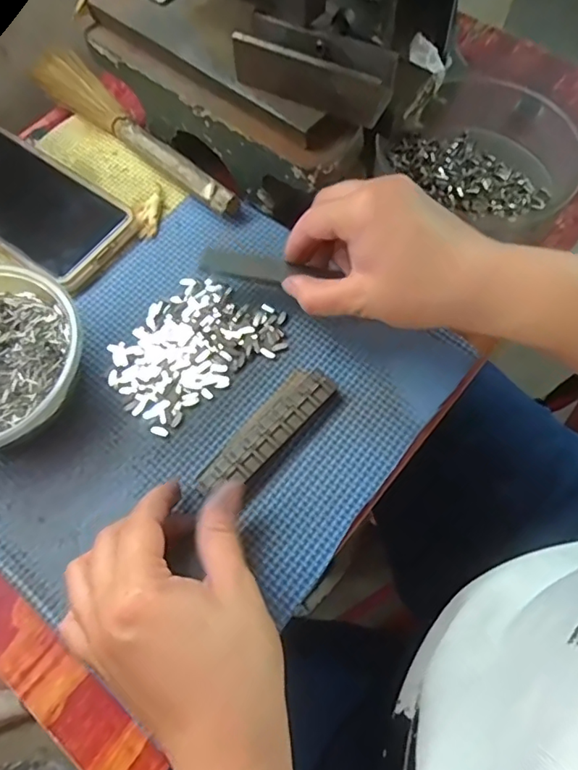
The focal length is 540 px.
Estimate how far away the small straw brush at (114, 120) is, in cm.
40.2
